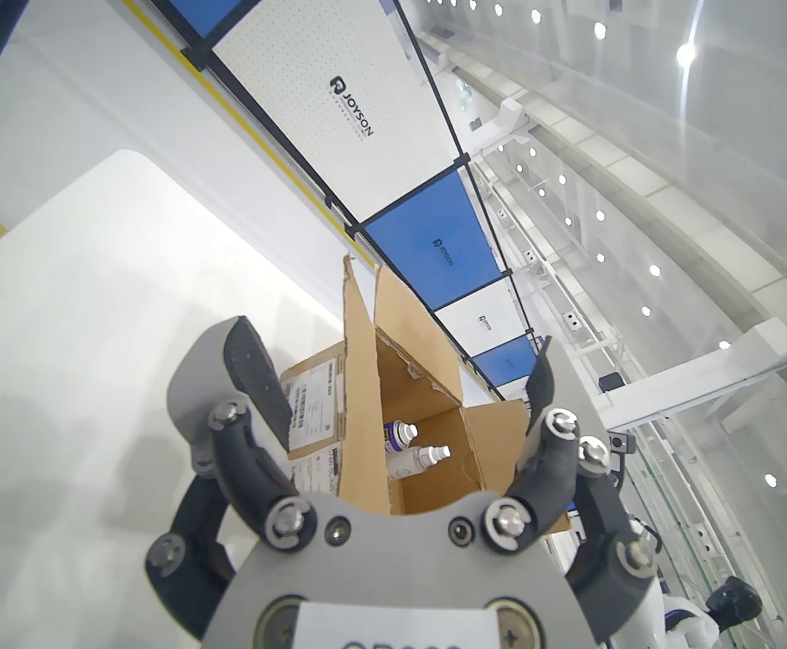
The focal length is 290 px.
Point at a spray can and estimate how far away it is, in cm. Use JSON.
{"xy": [397, 433], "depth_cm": 42.3}
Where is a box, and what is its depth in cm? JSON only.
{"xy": [395, 365], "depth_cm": 43.6}
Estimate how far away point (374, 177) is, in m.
2.312
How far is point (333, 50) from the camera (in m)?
1.684
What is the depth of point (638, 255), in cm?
519.6
